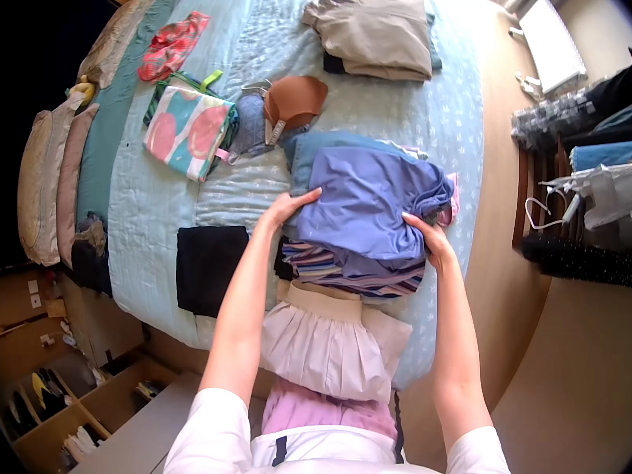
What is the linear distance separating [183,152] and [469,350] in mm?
757

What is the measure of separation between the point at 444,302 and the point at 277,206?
1.139 ft

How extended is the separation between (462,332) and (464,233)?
0.280m

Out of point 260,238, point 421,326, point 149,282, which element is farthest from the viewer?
point 149,282

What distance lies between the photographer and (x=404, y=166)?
0.428m

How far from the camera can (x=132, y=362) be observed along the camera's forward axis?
1306mm

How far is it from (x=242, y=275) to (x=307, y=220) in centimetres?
14.9

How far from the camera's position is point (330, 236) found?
0.416 meters

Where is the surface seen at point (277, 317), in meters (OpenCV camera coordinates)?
(-0.086, 0.179, 0.520)

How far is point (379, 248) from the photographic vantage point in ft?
1.366

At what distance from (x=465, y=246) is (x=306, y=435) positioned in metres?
0.581

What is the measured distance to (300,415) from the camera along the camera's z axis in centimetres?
48.7

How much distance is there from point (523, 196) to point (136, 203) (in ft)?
5.817

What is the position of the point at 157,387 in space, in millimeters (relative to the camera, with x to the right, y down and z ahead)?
(-1134, 1049, 1206)

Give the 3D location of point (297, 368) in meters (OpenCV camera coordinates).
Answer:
(-0.044, 0.300, 0.500)

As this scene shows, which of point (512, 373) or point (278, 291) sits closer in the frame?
point (278, 291)

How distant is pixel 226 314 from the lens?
313 mm

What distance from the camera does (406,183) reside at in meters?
0.437

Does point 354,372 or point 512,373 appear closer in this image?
point 354,372

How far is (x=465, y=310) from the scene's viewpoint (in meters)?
0.326

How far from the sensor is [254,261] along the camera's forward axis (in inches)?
15.12

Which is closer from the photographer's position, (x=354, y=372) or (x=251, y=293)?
(x=251, y=293)

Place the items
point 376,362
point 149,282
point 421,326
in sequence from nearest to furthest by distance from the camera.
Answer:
point 376,362 → point 421,326 → point 149,282
